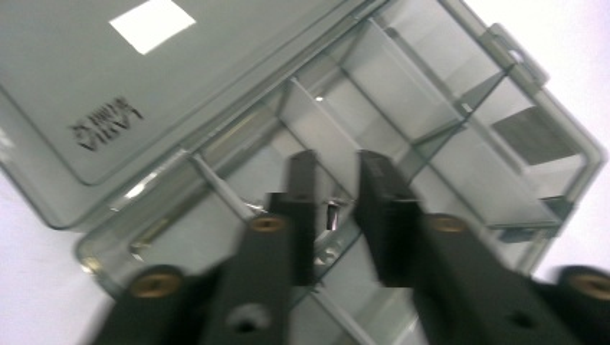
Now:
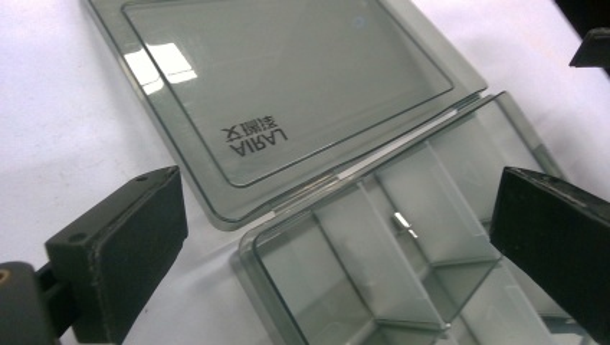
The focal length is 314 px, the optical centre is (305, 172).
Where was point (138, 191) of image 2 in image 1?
on the gripper
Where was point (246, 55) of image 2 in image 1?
[93, 27]
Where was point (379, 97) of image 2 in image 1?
[273, 21]
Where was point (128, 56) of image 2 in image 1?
out of view
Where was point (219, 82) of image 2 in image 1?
[68, 72]
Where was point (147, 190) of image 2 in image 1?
on the gripper
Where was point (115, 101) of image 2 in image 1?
out of view
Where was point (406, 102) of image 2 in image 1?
[313, 16]
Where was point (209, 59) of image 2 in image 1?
[50, 48]
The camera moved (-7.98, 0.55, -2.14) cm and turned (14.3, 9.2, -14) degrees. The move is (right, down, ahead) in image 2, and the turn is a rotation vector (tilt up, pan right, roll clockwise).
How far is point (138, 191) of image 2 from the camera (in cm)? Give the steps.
Match in image 1: it moves with the camera, so can't triangulate
Depth by eye ≈ 7.0 cm
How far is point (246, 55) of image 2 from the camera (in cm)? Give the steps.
Match in image 1: (93, 27)
Lens distortion: small
With the camera's turn undone = (93, 27) rotated by (-14.3, -9.2, 14) degrees = (73, 50)
Shift in x = 73 - 246 = -173 px
Pixels from centre = 73 - 305 = -232 px
Depth = (focal length · move right - pixels from centre · move ahead) / shift = (314 · (-7.98) - (-232) · (-2.14)) / (-173) = (-2505.72 - 496.48) / (-173) = -3002.2 / (-173) = 17.4 cm
